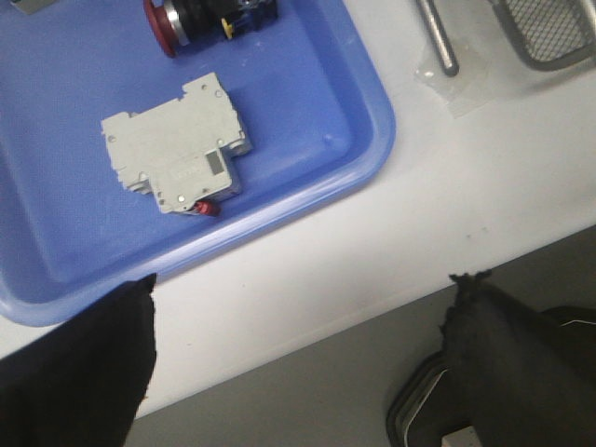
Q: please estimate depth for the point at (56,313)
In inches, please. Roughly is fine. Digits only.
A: 11
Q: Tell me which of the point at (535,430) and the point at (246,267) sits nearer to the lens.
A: point at (535,430)
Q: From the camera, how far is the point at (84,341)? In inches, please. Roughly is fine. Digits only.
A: 3
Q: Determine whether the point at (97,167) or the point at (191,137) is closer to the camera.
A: point at (191,137)
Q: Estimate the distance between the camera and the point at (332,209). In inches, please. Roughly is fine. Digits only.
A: 12
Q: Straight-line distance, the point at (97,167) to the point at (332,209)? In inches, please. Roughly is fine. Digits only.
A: 6
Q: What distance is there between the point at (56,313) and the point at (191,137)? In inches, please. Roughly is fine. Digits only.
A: 5
